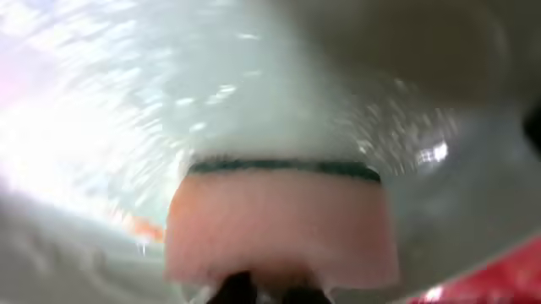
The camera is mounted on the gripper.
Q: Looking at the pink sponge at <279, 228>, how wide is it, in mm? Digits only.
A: 30
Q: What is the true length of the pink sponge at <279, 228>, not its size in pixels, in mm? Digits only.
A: 70
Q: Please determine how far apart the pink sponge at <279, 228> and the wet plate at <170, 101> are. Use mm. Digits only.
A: 45
